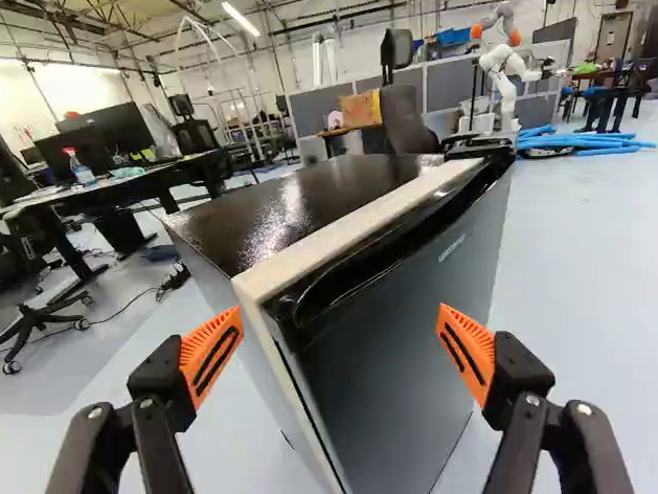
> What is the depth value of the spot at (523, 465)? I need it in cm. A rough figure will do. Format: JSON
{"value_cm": 8}
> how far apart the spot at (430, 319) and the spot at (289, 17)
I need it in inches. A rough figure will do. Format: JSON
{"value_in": 327}
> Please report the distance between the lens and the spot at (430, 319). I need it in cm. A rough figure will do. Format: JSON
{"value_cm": 33}
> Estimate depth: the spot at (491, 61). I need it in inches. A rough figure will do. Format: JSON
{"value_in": 93}
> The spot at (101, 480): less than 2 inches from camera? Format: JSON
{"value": false}
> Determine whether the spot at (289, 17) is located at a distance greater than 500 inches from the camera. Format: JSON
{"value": false}
